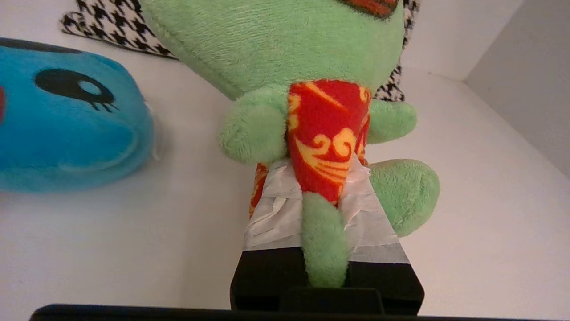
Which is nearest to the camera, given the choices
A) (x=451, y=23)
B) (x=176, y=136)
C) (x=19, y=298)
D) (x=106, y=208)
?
(x=19, y=298)

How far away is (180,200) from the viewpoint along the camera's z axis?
22.3 cm

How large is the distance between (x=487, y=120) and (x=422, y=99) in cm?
13.1

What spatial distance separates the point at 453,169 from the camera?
0.371 m

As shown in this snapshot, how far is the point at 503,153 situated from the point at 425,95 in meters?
0.160

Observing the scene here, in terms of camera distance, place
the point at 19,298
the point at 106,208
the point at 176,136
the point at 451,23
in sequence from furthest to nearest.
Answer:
the point at 451,23 → the point at 176,136 → the point at 106,208 → the point at 19,298

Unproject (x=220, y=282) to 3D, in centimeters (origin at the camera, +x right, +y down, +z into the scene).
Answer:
(-4.2, 7.6, 18.5)

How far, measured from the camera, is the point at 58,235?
0.179 m

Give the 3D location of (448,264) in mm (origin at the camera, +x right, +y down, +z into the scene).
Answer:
(141, 87, 249)

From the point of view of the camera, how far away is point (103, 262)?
175mm

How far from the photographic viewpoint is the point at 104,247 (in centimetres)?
18.1

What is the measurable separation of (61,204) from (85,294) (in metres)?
0.069

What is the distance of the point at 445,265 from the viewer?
247 mm

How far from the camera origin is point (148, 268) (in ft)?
0.588

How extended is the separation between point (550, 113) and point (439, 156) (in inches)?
9.12

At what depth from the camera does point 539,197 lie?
1.235 feet

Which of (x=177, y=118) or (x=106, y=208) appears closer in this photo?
(x=106, y=208)

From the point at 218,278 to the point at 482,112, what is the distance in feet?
1.877

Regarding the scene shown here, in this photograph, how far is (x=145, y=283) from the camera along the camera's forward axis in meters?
0.172

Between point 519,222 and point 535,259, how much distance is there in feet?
0.169

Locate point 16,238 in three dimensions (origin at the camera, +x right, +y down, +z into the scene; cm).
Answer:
(-16.1, 4.4, 17.1)

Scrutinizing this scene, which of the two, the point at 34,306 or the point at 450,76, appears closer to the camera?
the point at 34,306
